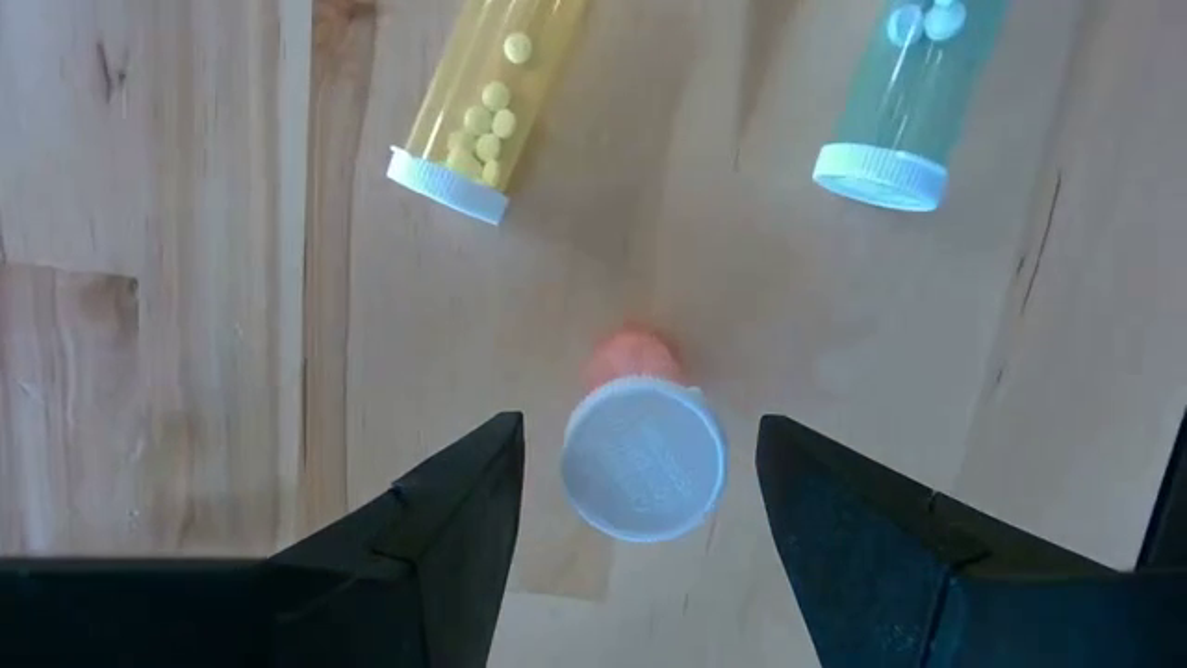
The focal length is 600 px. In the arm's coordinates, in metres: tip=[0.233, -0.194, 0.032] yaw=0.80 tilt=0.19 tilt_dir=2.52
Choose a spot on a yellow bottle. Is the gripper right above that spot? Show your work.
Yellow bottle: pixel (455, 160)
Going straight down, the gripper lands at: (653, 443)
Offset right in the picture: about -0.042 m
Offset up in the picture: about 0.055 m
Picture right, in the arm's axes = (cos(yaw), sin(yaw)) = (cos(0.80), sin(0.80)) = (0.697, 0.717)
Picture up, in the arm's axes = (-sin(yaw), cos(yaw)) = (-0.717, 0.697)
Move = offset right * picture right + offset up * picture up = -0.042 * (0.697, 0.717) + 0.055 * (-0.717, 0.697) = (-0.069, 0.008) m
New position = tip + move = (0.233, -0.194) + (-0.069, 0.008) = (0.164, -0.186) m
Distance to move = sqrt((-0.069)^2 + 0.008^2) = 0.069 m
Lined up (within 0.02 m)? 0.069 >= 0.02, so no
